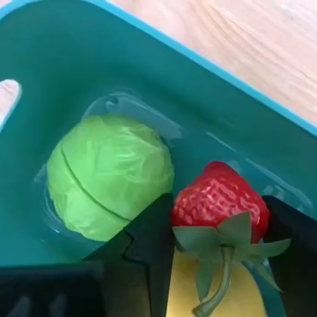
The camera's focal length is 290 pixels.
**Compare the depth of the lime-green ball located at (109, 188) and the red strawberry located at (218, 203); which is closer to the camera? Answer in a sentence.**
Of the lime-green ball located at (109, 188) and the red strawberry located at (218, 203), the lower depth value goes to the red strawberry.

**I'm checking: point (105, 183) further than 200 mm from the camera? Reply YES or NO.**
NO

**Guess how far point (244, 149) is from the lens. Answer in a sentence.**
Measured from the camera, point (244, 149) is 132 mm away.

